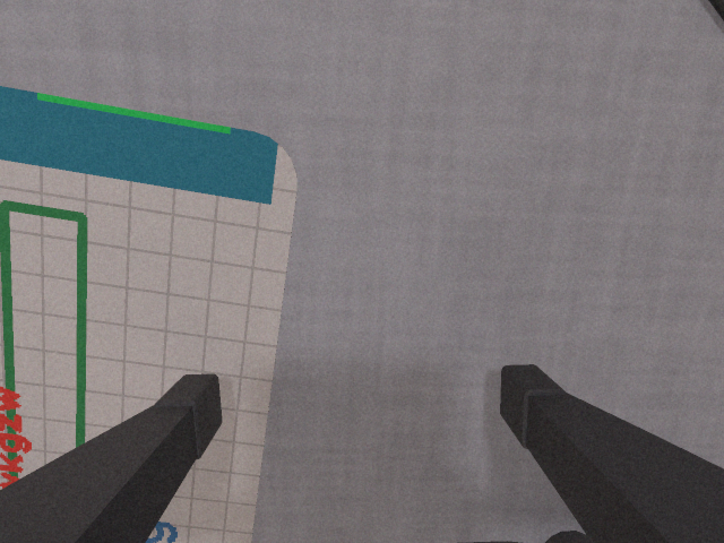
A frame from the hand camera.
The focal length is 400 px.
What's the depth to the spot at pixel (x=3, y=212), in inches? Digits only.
3.9
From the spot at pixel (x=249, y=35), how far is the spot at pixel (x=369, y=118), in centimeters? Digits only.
3.3
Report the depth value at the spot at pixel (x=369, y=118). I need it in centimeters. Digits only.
9.8
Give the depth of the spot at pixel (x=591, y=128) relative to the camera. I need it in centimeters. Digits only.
10.0
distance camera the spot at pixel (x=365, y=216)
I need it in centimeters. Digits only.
10.3
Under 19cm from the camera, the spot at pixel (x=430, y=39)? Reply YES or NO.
YES.
